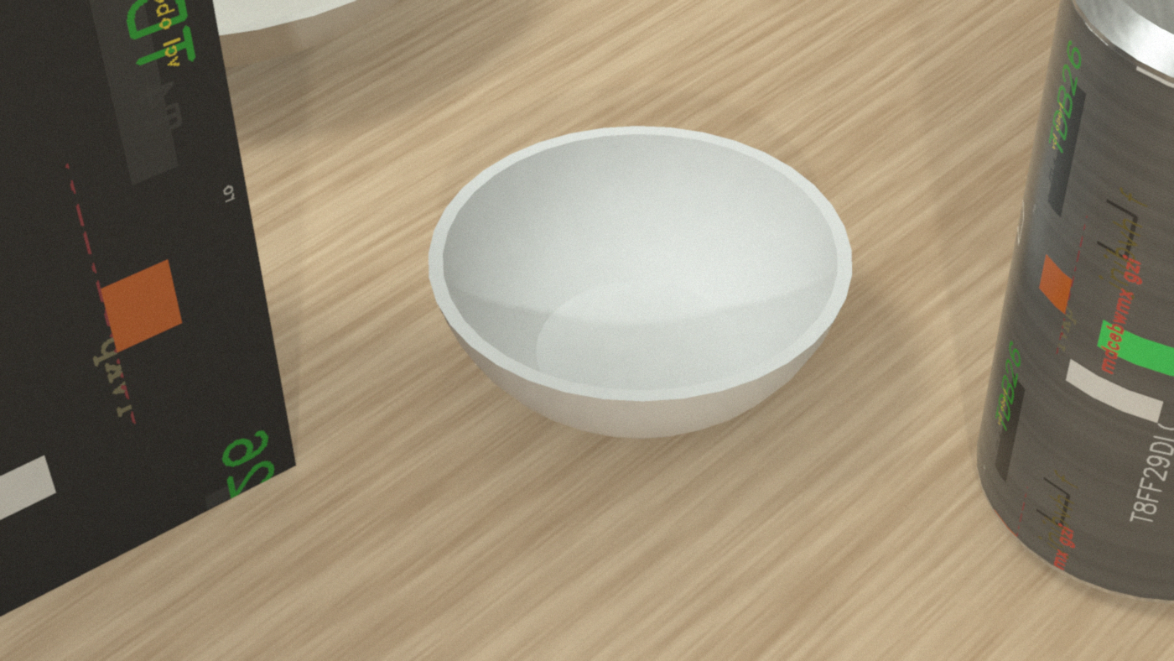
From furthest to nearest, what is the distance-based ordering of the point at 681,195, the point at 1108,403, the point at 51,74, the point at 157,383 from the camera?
the point at 681,195 → the point at 157,383 → the point at 1108,403 → the point at 51,74

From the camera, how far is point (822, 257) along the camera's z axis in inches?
15.24

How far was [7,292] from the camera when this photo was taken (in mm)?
310

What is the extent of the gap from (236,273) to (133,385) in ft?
0.093

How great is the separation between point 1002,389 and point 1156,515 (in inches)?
1.45

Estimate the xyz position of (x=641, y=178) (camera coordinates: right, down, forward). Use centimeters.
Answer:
(1.2, -3.5, 41.4)

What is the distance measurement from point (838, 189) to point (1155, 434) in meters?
0.143

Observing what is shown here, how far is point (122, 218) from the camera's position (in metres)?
0.316

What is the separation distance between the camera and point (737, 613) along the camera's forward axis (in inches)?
13.76

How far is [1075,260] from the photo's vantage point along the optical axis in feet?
1.012

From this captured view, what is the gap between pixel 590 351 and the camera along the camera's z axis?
1.306 ft

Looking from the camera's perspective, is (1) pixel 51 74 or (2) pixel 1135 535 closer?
(1) pixel 51 74

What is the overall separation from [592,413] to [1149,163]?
11.9cm

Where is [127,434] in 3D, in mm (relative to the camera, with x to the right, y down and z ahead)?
(-87, 20, 345)

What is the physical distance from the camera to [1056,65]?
30.2 centimetres

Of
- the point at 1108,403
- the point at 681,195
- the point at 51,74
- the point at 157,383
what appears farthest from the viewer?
the point at 681,195

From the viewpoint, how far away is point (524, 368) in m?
0.354

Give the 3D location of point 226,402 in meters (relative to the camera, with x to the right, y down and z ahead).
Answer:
(-0.070, 0.014, 0.356)

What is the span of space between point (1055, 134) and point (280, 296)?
0.621ft

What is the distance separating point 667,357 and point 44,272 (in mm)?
140

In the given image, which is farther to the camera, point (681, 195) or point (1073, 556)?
point (681, 195)

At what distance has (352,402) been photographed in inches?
15.48
